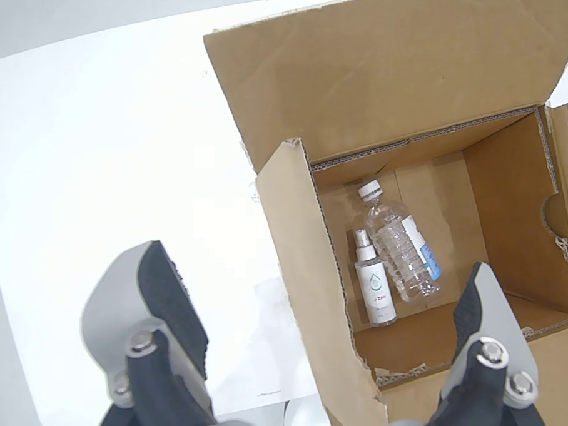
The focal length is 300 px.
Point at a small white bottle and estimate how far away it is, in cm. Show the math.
Position in the image: (369, 267)
Endpoints: (360, 229), (385, 325)
Size in pixels = √((385 − 360)² + (325 − 229)²) = 99 px
True size ≈ 13.9 cm
Depth = focal length × true size / size in pixels = 300 × 13.9 / 99 = 42.1 cm
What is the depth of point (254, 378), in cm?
45.3
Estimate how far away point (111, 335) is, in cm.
8.1
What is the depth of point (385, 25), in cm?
20.2
